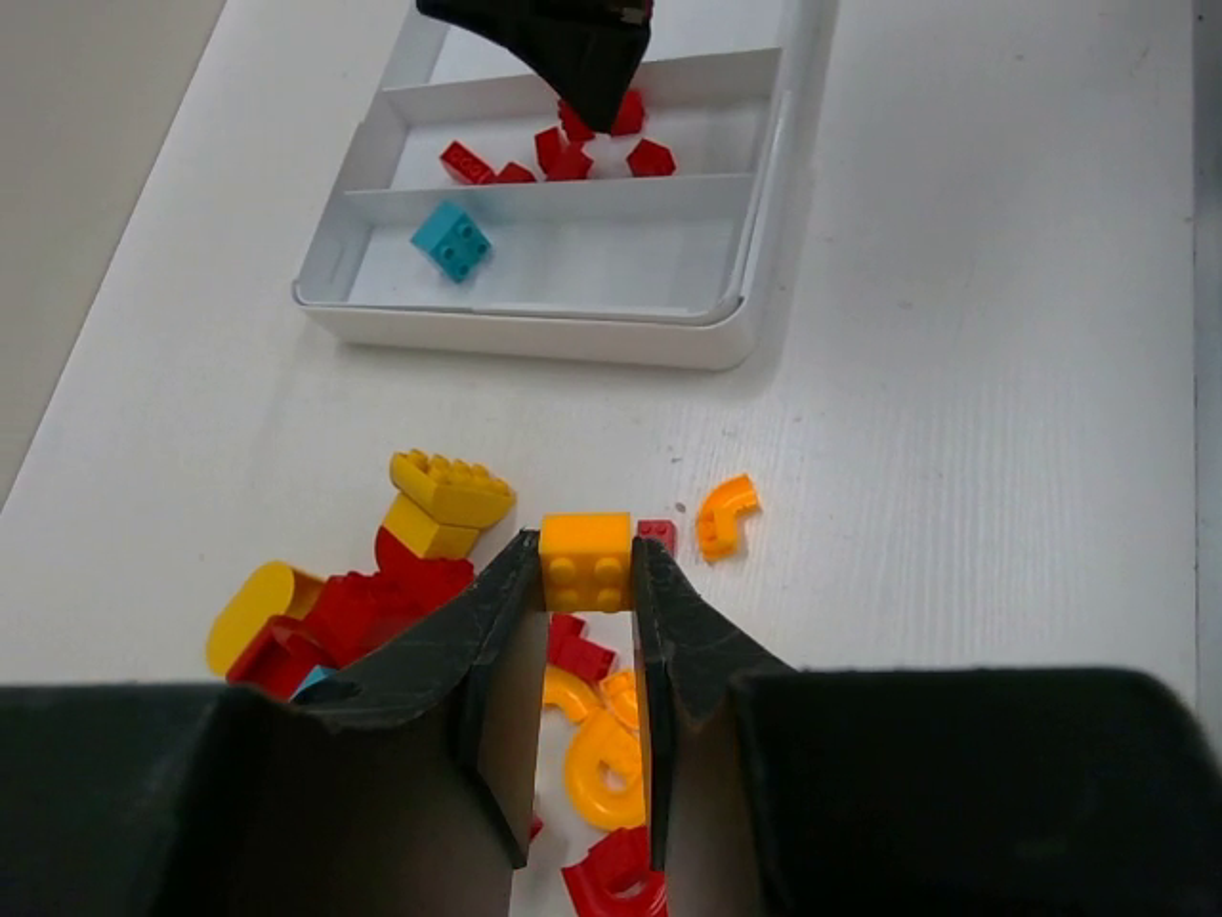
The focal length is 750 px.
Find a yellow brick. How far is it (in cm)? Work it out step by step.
Location: (583, 549)
Edge pixels: (584, 514), (588, 609)
Size in pixels = sqrt((588 - 584)^2 + (609 - 514)^2) = 95 px
Real size: about 1.7 cm
Distance from the camera = focal length * real size / size in pixels = 750 * 1.7 / 95 = 13.4 cm
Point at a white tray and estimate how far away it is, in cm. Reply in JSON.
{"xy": [621, 268], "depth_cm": 40.3}
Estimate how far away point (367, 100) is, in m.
0.532
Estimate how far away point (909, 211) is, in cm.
36.9
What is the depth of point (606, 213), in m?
0.412
